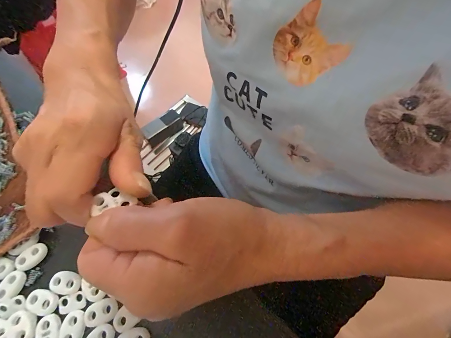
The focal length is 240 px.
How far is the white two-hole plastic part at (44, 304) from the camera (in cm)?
16.8
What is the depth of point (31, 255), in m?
0.182
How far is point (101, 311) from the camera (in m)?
0.160
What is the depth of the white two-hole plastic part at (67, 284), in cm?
17.4
